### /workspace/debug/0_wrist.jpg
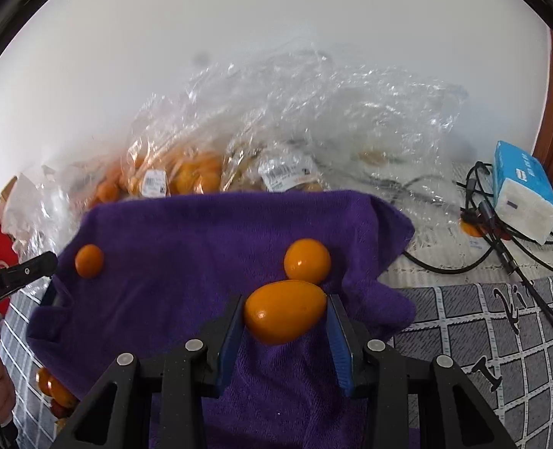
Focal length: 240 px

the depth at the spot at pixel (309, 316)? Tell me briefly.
That's 10 centimeters.

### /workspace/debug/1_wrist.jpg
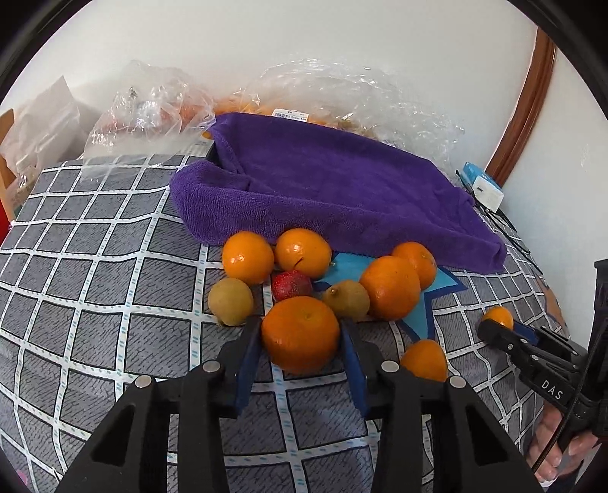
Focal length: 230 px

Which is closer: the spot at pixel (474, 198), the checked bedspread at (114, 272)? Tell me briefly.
The checked bedspread at (114, 272) is nearer the lens.

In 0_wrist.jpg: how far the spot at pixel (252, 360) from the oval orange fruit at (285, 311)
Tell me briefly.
Straight line: 6 centimeters.

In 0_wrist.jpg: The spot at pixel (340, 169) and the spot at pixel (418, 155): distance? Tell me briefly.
About 10 centimeters apart.

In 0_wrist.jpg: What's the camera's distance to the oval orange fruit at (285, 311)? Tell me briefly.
Looks like 10 centimeters.

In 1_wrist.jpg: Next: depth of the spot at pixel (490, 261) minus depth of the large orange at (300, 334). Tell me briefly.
by 11 centimeters

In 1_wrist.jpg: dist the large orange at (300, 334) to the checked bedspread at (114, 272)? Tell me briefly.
They're about 13 centimeters apart.

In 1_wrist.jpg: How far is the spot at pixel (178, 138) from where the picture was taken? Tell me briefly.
The spot at pixel (178, 138) sits about 21 centimeters away.

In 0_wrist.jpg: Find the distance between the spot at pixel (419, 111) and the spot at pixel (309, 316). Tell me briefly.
About 22 centimeters.

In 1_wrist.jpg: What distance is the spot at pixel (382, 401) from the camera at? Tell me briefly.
6 centimeters, roughly.

